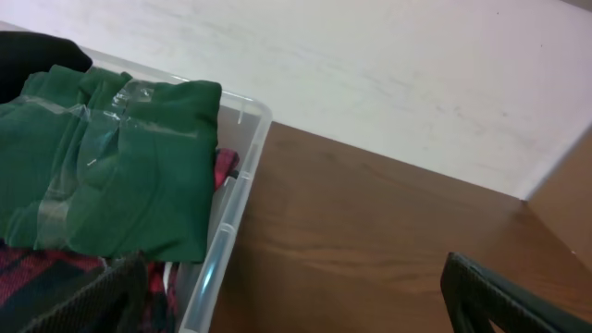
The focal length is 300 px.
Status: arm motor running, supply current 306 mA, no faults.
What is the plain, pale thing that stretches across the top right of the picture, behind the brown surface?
A white wall
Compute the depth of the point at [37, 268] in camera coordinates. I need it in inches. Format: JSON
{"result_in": 5.7}
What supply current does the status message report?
The reported supply current is 306 mA.
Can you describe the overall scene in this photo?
A pale plastic bin holding folded dark green fabric and some dark and reddish fabric sits on a brown surface. A plain white wall is behind it, and two dark gripper fingers show at the bottom edge of the picture.
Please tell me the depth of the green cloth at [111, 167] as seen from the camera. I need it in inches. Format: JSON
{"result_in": 5.9}
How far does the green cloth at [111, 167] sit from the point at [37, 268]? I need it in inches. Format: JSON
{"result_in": 2.4}
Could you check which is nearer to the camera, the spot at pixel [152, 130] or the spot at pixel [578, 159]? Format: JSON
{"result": "spot at pixel [152, 130]"}
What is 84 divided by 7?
12
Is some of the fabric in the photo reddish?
Yes, some of the fabric is reddish.
